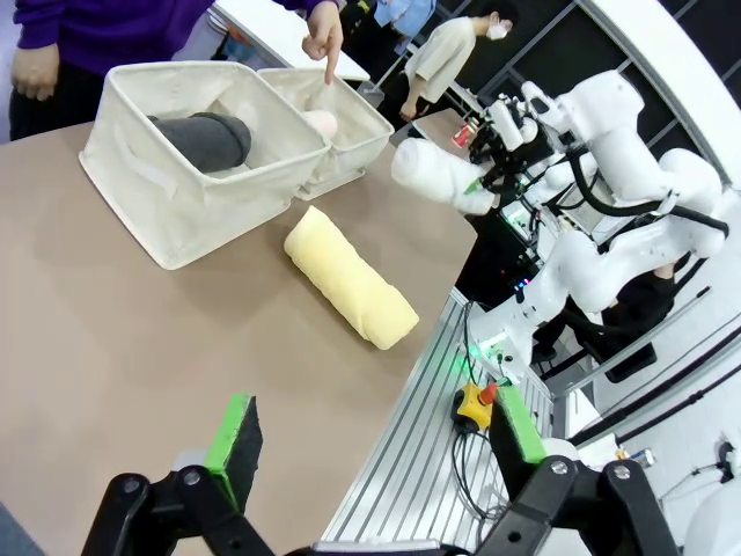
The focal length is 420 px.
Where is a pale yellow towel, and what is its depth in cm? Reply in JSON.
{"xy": [347, 278], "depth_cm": 56.0}
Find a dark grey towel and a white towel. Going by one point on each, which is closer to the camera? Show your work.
Dark grey towel: pixel (203, 137), depth ≈ 50.7 cm
White towel: pixel (431, 174), depth ≈ 63.6 cm
Depths: 50.7 < 63.6
Answer: dark grey towel
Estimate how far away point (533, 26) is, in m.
3.557
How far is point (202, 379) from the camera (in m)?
0.398
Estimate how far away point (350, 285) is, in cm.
56.0
